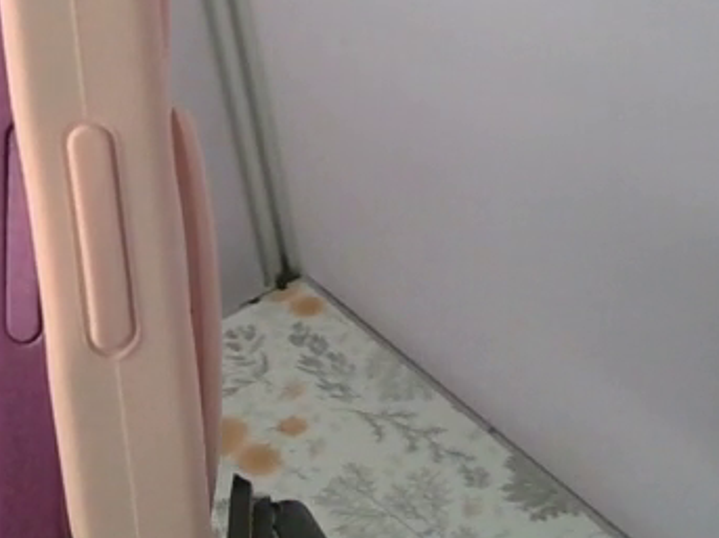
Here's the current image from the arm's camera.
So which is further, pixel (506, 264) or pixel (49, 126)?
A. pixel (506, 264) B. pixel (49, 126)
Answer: A
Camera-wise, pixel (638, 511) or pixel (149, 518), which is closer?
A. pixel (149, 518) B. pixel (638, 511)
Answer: A
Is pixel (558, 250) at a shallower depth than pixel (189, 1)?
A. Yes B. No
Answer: A
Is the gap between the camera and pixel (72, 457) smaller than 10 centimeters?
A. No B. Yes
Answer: B
